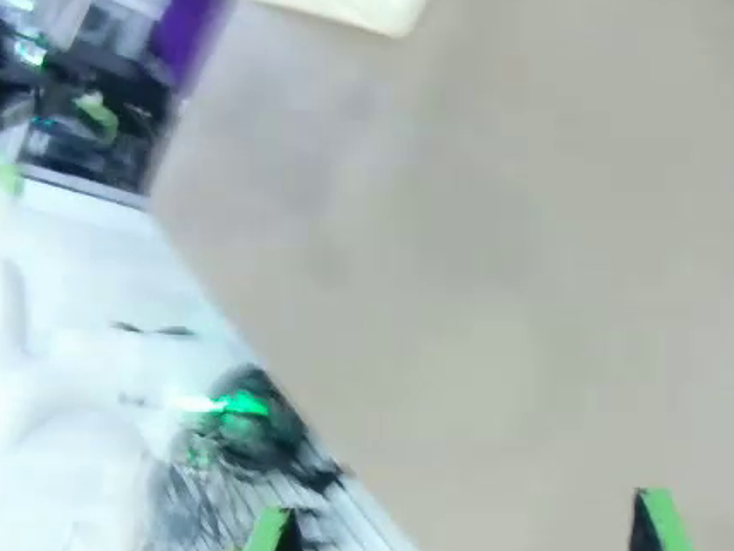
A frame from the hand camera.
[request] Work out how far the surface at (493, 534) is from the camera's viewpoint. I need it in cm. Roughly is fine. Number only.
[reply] 40
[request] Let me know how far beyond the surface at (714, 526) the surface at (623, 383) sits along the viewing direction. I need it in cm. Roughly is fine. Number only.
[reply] 6
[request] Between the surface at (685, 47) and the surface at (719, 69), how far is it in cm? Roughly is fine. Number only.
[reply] 3
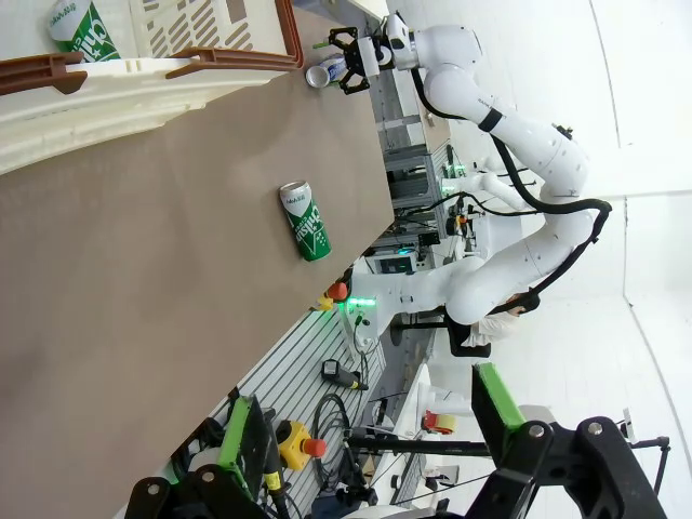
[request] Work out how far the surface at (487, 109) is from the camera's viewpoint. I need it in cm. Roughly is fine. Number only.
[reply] 66
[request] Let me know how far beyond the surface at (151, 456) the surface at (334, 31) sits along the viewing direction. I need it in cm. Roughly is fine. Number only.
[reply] 32
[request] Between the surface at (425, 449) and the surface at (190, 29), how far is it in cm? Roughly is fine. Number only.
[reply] 91
